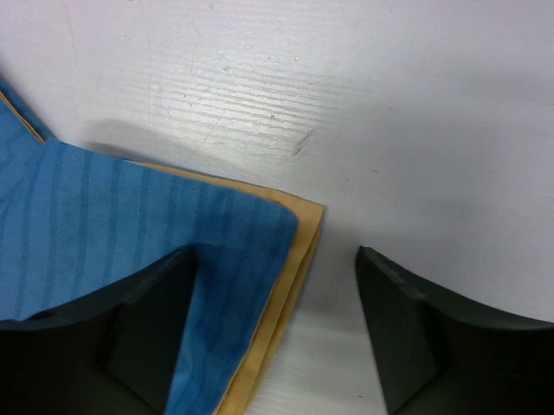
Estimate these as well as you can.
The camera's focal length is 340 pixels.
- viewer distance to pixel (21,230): 0.162 metres
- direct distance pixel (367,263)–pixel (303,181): 0.044 metres
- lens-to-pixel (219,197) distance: 0.146 metres
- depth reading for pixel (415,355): 0.086 metres
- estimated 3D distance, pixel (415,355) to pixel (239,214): 0.086 metres
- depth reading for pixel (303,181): 0.149 metres
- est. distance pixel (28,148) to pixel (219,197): 0.097 metres
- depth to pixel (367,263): 0.131 metres
